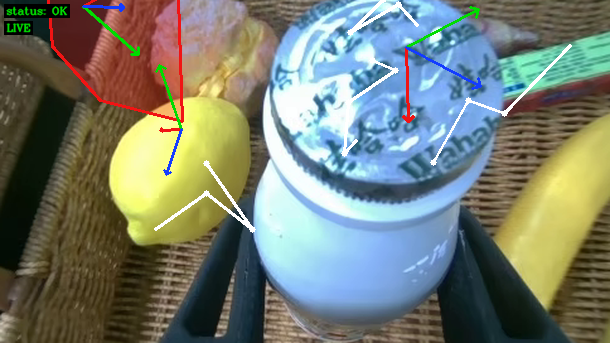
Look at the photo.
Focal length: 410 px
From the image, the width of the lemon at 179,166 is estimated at 2.7 inches.
